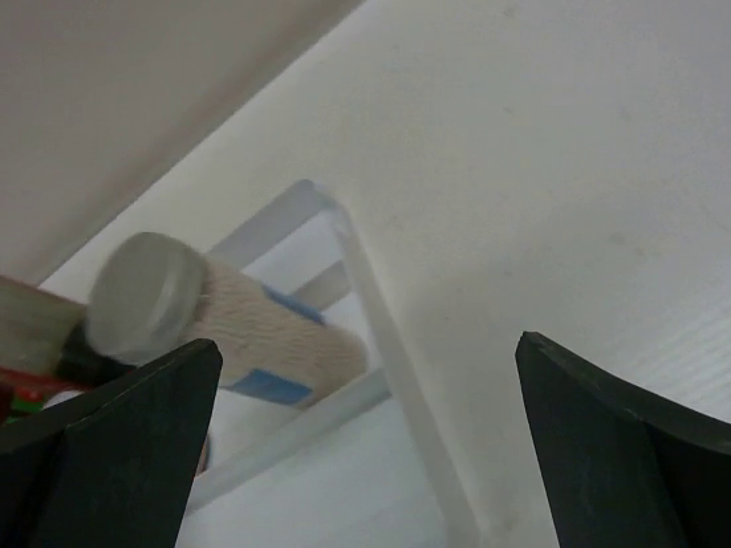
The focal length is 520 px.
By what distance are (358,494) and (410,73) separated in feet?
1.026

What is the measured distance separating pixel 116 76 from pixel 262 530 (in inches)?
16.88

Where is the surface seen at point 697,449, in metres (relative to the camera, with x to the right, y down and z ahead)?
(0.043, 0.023, 0.066)

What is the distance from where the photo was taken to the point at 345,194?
0.403 meters

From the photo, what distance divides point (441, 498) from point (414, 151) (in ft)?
0.770

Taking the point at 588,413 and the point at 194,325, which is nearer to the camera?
the point at 588,413

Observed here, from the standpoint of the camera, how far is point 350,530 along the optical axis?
0.962ft

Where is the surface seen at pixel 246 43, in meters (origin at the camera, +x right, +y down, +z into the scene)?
(-0.117, -0.226, 0.515)

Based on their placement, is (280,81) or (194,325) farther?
(280,81)

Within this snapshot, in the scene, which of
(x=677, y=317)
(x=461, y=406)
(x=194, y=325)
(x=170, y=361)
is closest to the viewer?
(x=170, y=361)

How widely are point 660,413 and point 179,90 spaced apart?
1.809 ft

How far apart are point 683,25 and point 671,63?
0.089 ft

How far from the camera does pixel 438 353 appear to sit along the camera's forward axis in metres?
0.308

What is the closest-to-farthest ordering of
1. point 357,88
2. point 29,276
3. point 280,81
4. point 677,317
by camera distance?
point 677,317
point 357,88
point 280,81
point 29,276

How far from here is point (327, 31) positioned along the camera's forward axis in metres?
0.519

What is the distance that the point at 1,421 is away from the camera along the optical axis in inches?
15.06

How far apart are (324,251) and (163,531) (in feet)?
0.942

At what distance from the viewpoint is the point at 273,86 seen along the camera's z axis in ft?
1.699

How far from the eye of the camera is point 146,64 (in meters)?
0.503

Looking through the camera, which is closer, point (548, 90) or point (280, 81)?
point (548, 90)

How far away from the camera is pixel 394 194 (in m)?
0.376

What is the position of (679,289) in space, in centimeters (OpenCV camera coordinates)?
(15.5, 0.8, 24.9)

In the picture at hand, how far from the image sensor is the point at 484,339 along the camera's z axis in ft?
0.970
